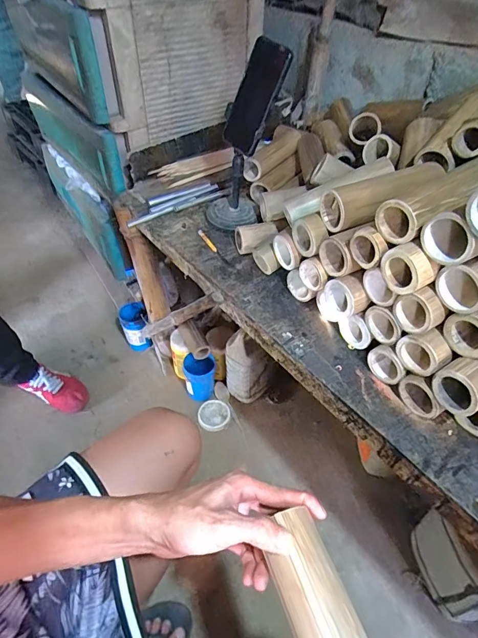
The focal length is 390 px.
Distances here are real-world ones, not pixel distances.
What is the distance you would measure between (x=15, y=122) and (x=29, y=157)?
25.3 cm

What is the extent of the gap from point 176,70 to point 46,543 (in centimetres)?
88.8

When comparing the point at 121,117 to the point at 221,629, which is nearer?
the point at 221,629

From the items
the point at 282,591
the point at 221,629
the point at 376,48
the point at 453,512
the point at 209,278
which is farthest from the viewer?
the point at 376,48

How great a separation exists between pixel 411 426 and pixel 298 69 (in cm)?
116.9

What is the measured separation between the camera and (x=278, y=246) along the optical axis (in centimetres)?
62.8

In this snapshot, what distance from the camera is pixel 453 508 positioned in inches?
17.10

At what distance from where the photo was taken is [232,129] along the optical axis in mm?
729

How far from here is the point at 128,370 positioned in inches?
46.93

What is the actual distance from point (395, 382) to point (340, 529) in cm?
55.3

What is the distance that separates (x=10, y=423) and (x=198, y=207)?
2.716 ft

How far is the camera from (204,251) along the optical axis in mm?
737

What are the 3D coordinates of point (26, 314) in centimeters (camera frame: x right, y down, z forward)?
(-75.7, -1.7, 139.2)

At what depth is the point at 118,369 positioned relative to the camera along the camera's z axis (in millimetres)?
1191

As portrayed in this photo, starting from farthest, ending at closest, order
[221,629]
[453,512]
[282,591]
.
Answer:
[221,629] > [453,512] > [282,591]

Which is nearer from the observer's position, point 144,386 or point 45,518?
point 45,518

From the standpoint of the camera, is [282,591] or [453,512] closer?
[282,591]

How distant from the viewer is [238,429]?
3.525ft

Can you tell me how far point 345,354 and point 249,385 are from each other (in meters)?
0.509

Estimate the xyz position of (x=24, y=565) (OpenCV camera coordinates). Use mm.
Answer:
(-182, 210, 332)

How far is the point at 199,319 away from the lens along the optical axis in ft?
3.788

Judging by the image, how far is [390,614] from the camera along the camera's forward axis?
778 millimetres

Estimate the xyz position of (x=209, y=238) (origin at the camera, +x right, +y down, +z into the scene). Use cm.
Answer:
(-5.7, -15.5, 75.7)
